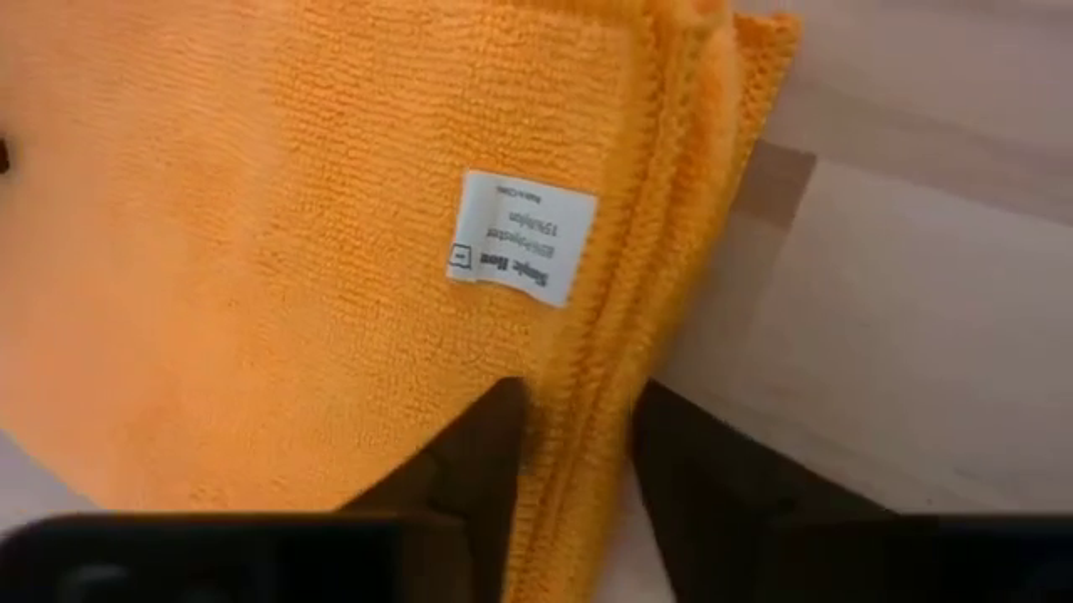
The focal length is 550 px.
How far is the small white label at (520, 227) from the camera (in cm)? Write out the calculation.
Actual size ≈ 2.0 cm
Edges: (507, 284), (532, 182)
Size in pixels = √((532 - 507)² + (284 - 182)²) = 105 px
Depth = focal length × actual size / size in pixels = 550 × 2.0 / 105 = 10.5 cm
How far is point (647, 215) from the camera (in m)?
0.09
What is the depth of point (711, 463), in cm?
7.1
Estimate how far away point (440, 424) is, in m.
0.12
